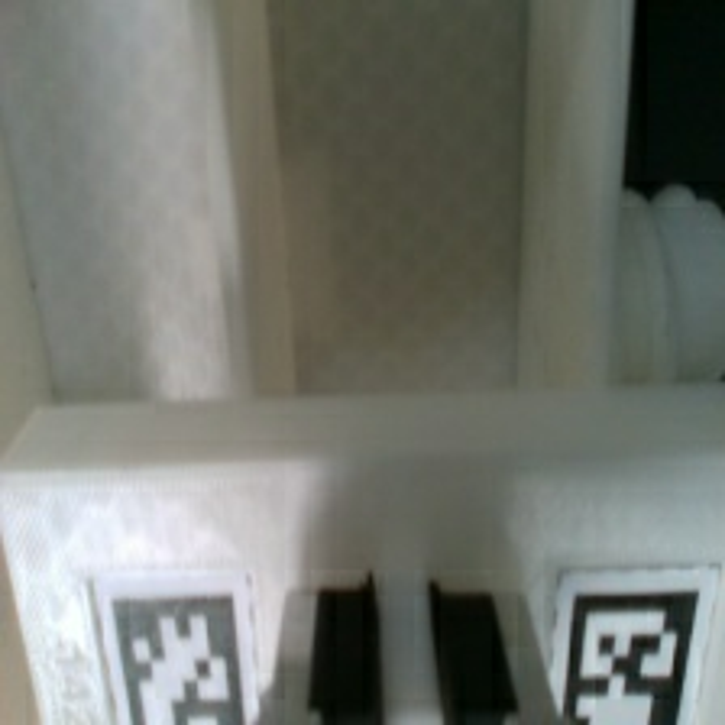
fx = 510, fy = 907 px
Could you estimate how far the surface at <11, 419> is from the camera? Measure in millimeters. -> Approximately 136 millimeters
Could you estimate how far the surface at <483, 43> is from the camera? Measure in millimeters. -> Approximately 115 millimeters
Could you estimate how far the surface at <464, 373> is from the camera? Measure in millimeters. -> Approximately 134 millimeters
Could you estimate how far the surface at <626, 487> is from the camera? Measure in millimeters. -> Approximately 72 millimeters
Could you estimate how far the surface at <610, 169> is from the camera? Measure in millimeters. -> Approximately 84 millimeters
